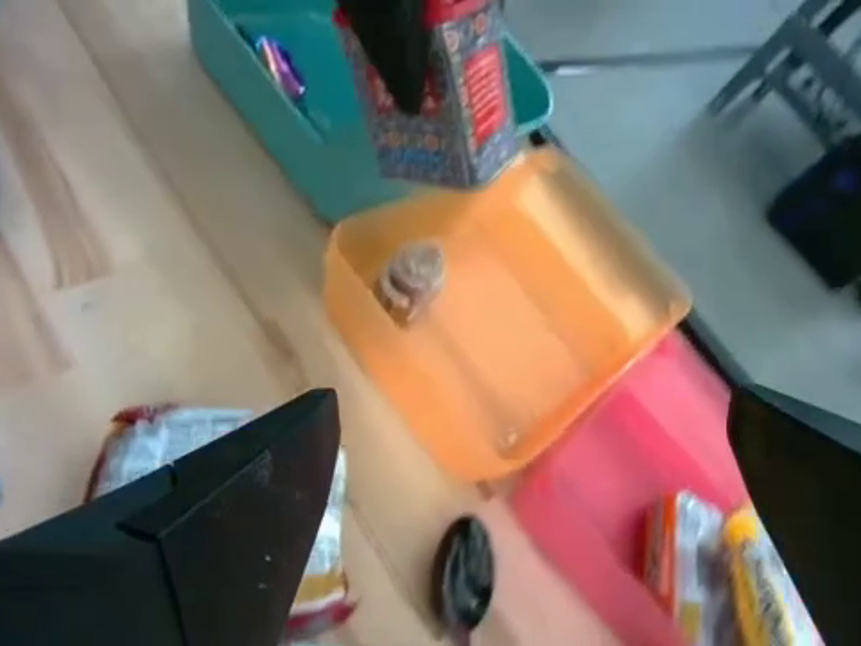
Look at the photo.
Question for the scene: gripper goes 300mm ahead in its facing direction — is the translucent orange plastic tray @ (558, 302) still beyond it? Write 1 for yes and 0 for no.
1
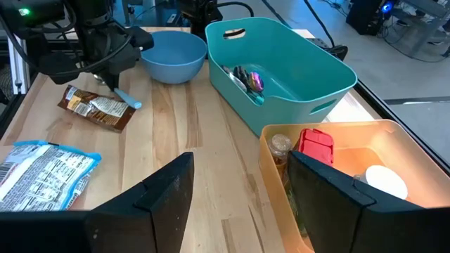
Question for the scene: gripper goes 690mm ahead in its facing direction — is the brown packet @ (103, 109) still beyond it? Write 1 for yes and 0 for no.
0
